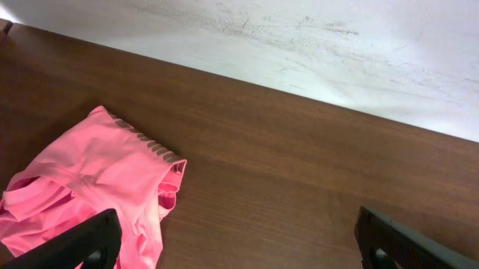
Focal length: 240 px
[request] What distance is the salmon-pink cloth garment @ (103,169) from the robot's fingertips (centimeters)? Tell me briefly.
[reply] The Euclidean distance from the gripper fingertips to the salmon-pink cloth garment @ (103,169) is 28.7 cm.
